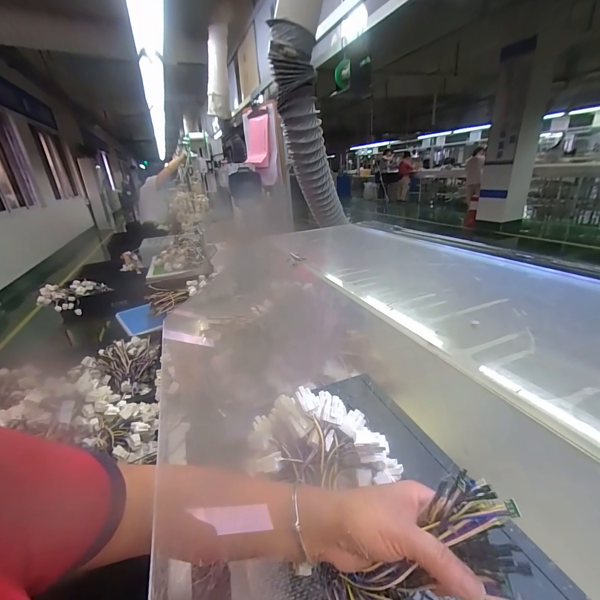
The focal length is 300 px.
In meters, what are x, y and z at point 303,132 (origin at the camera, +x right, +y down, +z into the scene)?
(0.006, -0.335, 0.604)

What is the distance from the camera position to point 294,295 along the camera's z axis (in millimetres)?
644

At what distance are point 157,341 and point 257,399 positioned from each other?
773mm

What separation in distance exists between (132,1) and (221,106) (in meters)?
0.521

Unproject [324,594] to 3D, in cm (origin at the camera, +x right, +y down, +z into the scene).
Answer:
(2.2, 26.9, 27.7)

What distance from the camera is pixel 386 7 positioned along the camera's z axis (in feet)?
2.200

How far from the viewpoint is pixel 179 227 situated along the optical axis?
8.570 ft

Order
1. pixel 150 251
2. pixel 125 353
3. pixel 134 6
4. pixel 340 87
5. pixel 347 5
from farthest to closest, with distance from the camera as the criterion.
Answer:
pixel 150 251
pixel 134 6
pixel 125 353
pixel 340 87
pixel 347 5

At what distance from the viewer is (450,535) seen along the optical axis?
8.60 inches

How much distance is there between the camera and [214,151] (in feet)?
5.208

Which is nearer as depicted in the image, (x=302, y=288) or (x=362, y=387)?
(x=362, y=387)

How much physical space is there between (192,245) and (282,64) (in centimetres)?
116.7

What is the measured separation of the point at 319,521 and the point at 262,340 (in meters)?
0.358

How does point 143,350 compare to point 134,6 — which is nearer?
point 143,350

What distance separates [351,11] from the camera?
66.8 centimetres

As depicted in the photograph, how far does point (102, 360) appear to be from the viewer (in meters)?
1.080

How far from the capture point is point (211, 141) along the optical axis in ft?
5.015

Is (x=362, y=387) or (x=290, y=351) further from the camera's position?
(x=290, y=351)

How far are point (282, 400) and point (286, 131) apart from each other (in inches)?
20.94

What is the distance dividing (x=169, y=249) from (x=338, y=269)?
36.50 inches

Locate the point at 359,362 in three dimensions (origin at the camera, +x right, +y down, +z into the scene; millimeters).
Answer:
(120, 125, 610)

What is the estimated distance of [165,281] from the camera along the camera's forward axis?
55.42 inches

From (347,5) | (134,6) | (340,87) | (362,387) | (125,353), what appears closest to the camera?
(362,387)
